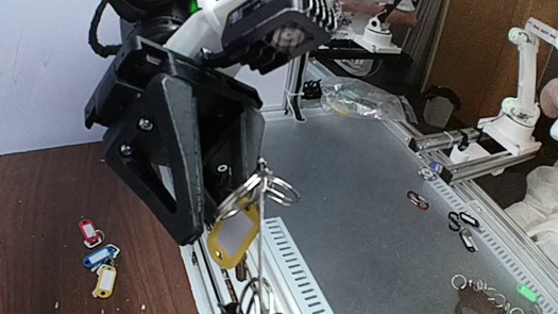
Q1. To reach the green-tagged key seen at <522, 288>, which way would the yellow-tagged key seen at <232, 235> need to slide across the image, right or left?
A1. Right.

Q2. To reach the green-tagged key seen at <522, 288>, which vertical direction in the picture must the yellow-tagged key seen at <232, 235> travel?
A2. Down.

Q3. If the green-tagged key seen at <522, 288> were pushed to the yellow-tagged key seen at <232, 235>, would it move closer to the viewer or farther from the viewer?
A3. Closer.

